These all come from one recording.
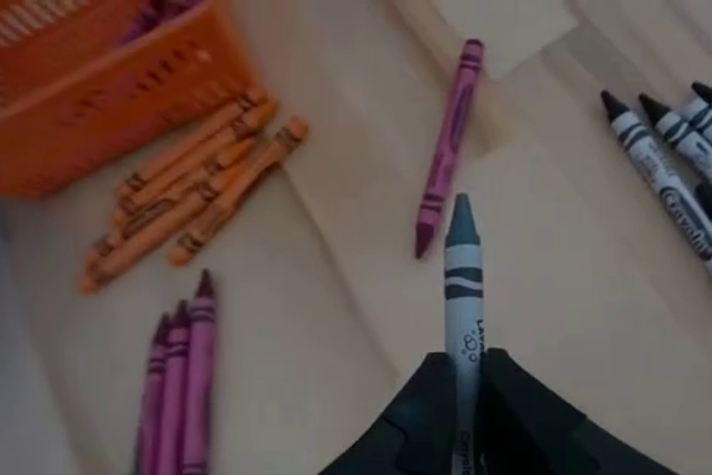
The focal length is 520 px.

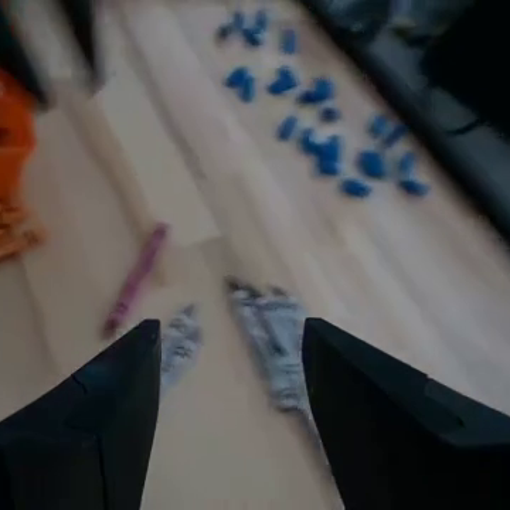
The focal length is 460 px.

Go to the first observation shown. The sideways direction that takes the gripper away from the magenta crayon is left.
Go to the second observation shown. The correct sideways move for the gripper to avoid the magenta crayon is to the right.
